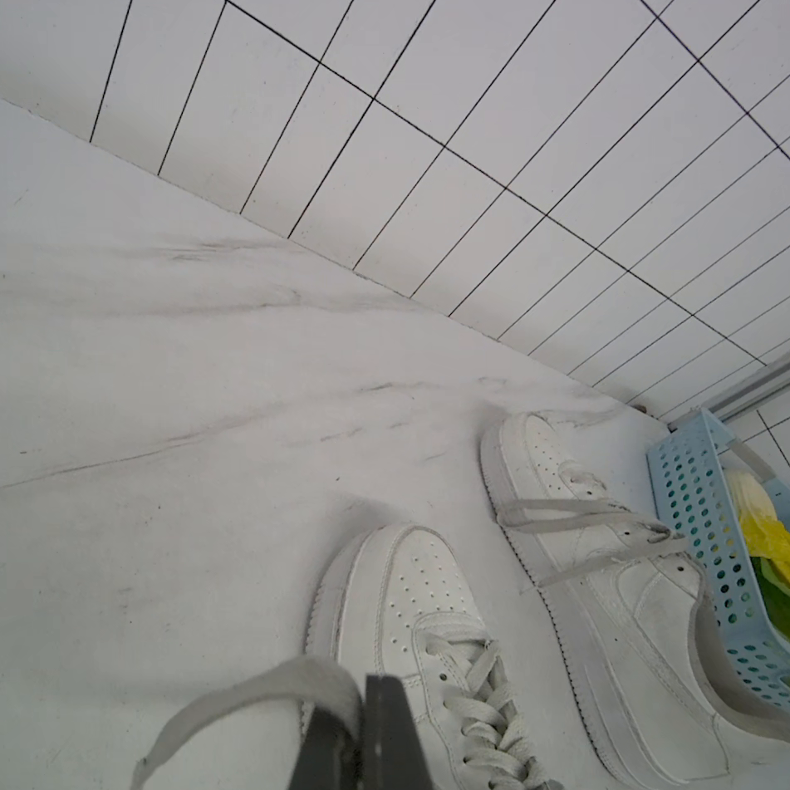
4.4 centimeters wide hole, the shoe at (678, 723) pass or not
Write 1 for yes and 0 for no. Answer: 0
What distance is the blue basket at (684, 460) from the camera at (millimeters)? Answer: 625 millimeters
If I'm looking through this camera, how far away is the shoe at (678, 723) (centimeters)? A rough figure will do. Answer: 34 centimeters
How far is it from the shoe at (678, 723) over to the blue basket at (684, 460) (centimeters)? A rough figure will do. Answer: 36 centimeters
